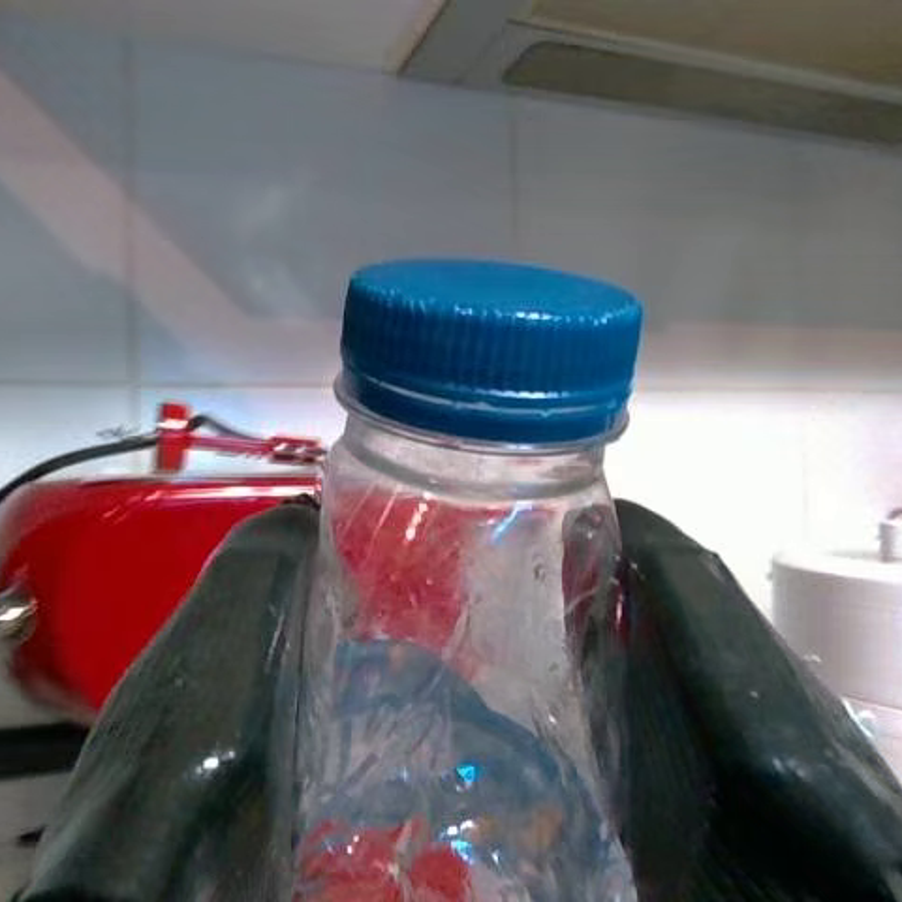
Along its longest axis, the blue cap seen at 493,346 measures 2.9 cm.
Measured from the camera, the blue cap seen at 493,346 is 6.5 cm away.
